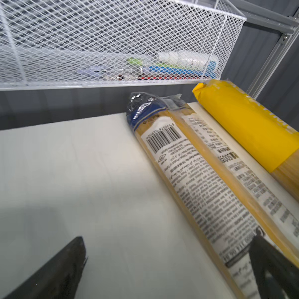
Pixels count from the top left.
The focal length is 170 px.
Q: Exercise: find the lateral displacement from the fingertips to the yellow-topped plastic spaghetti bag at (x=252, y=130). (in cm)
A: 10.6cm right
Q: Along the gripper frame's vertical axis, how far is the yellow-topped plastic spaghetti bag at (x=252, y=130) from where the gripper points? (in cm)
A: 1.6cm up
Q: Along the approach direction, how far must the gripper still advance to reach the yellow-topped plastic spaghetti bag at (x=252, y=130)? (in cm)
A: 13.2cm
